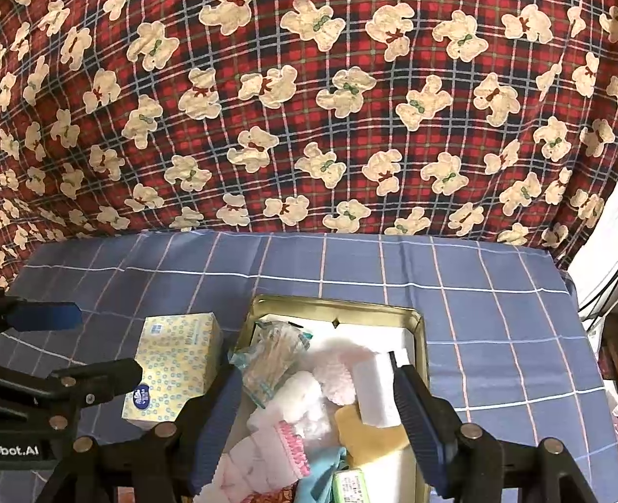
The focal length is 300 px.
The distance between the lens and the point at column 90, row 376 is 10cm.
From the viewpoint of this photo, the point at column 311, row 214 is 49cm away.
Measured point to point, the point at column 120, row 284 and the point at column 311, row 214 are 34cm apart.
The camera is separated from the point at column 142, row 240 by 51cm.
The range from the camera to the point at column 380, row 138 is 39cm.
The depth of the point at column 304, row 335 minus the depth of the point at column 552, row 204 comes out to -6cm.
